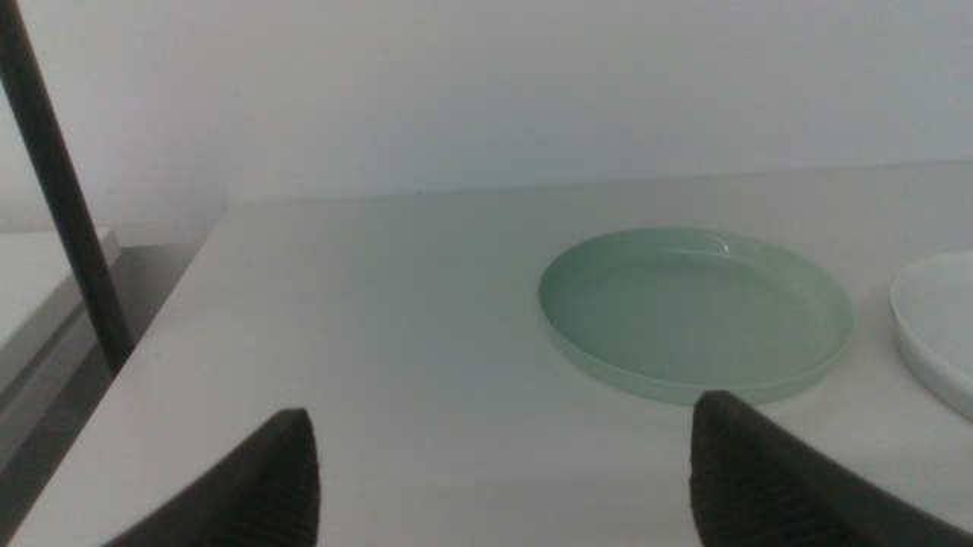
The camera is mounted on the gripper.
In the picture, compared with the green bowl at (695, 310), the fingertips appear lower.
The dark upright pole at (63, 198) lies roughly 35.3cm from the fingertips.
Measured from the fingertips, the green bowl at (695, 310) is 34.1cm away.
